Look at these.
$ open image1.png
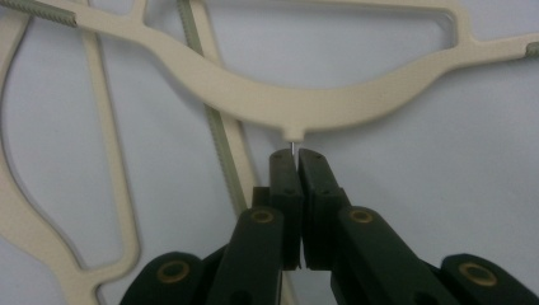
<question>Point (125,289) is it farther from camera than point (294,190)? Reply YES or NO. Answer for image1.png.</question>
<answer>YES</answer>
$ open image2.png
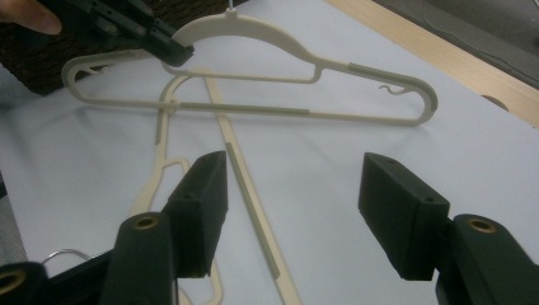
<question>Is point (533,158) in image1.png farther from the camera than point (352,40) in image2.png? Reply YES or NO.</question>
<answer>NO</answer>
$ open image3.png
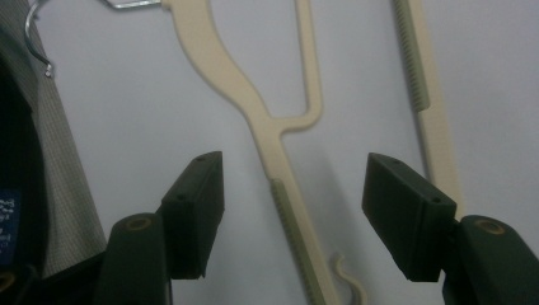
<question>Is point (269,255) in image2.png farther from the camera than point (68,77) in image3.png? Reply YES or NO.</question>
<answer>YES</answer>
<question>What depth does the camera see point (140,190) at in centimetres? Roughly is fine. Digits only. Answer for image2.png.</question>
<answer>28</answer>
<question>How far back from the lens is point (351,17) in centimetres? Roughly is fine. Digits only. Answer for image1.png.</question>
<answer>14</answer>
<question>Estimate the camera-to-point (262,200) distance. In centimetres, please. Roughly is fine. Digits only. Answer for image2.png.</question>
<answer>27</answer>
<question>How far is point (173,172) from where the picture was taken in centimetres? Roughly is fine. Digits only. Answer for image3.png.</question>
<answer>14</answer>
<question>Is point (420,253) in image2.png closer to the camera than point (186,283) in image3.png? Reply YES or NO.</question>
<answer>YES</answer>
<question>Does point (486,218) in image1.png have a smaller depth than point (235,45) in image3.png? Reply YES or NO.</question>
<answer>YES</answer>
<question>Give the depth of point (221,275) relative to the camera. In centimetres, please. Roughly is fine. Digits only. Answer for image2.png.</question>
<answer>24</answer>
